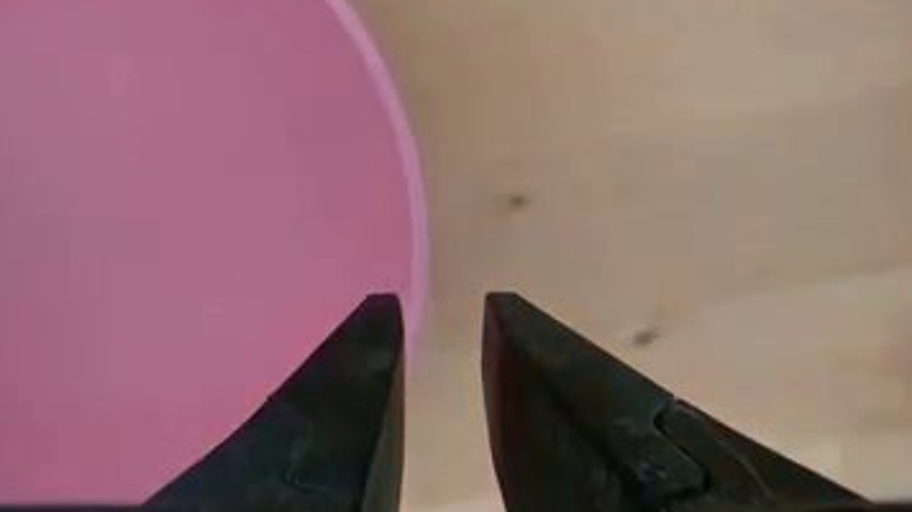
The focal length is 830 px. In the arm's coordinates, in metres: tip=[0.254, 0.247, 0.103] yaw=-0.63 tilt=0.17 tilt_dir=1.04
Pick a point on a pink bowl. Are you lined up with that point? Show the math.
Pink bowl: at (16, 170)
Where the gripper would land: (420, 193)
Error right in the image: about -0.106 m
Error up in the image: about 0.007 m
Image right, in the arm's axes = (cos(yaw), sin(yaw)) = (cos(-0.63), sin(-0.63)) = (0.808, -0.589)
Image up, in the arm's axes = (-sin(yaw), cos(yaw)) = (0.589, 0.808)
Move = error right * image right + error up * image up = -0.106 * (0.808, -0.589) + 0.007 * (0.589, 0.808) = (-0.082, 0.068) m
Goal = tip + move = (0.254, 0.247) + (-0.082, 0.068) = (0.172, 0.315) m
Distance to move = sqrt((-0.082)^2 + 0.068^2) = 0.107 m
Lined up (within 0.02 m)? 0.107 >= 0.02, so no
